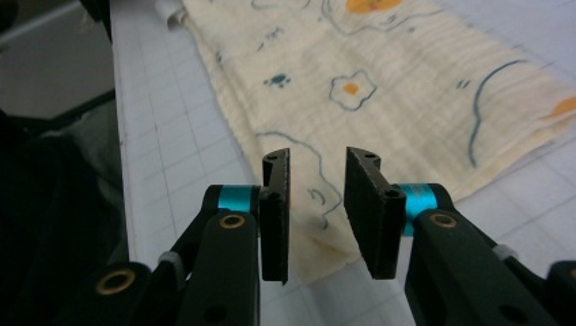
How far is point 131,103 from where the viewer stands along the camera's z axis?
0.739 ft

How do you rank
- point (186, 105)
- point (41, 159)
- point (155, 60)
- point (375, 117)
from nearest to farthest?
point (375, 117)
point (186, 105)
point (155, 60)
point (41, 159)

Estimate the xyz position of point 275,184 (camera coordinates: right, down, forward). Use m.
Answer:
(-0.003, 0.006, 0.080)

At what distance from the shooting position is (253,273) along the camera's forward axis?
0.052 metres

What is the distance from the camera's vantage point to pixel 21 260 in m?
0.224

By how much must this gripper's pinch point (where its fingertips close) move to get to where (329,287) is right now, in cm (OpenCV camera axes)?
(0.8, 4.4, 0.7)

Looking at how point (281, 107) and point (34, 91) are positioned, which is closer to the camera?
point (281, 107)

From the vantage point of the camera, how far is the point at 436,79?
164 millimetres

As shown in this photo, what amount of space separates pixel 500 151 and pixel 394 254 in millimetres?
96

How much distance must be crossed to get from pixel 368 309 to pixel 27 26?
9.974ft

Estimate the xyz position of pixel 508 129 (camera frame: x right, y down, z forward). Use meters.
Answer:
(0.104, -0.015, 0.138)

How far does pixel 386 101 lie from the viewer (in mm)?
165

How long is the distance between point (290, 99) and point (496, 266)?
14.8 cm

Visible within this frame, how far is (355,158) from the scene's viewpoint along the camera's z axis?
0.094 m

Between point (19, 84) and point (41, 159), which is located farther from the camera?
point (19, 84)

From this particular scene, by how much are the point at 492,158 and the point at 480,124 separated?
20 mm

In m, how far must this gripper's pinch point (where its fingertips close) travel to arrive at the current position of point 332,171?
0.039

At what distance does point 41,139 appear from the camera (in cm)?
32.1

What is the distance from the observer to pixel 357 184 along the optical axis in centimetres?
9.1

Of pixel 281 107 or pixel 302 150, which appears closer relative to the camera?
pixel 302 150

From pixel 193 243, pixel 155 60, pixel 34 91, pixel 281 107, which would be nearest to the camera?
pixel 193 243

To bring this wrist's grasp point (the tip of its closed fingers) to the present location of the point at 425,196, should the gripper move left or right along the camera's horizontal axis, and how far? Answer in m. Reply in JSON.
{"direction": "right", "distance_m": 0.027}

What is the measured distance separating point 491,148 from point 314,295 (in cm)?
10.3

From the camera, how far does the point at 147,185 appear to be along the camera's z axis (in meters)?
0.175

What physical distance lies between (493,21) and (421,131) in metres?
0.096

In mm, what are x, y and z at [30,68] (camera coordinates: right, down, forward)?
(-1542, -564, 1760)

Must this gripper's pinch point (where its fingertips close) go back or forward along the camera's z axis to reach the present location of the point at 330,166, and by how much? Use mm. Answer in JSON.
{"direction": "forward", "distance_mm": 38}
